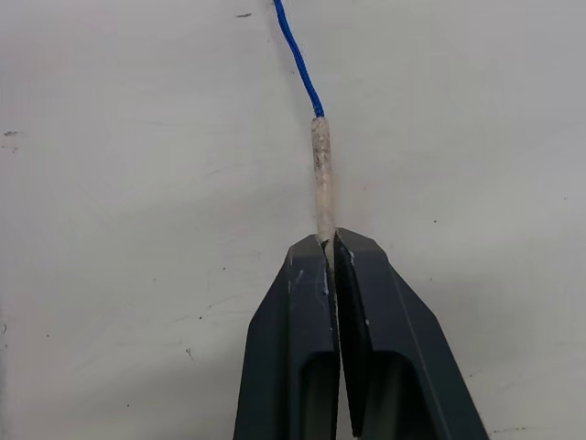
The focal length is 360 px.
Point (130, 406) has a depth from the camera of 10 centimetres.
Point (495, 287) has a depth from the camera of 11 centimetres.
Point (448, 225) has a depth from the camera of 11 centimetres.
Point (271, 38) has a depth from the camera of 14 centimetres.
Point (283, 162) has a depth from the camera of 12 centimetres.
Point (353, 169) has a depth from the camera of 12 centimetres.
The distance separating point (495, 287) and point (448, 225) is roughly 2 centimetres.
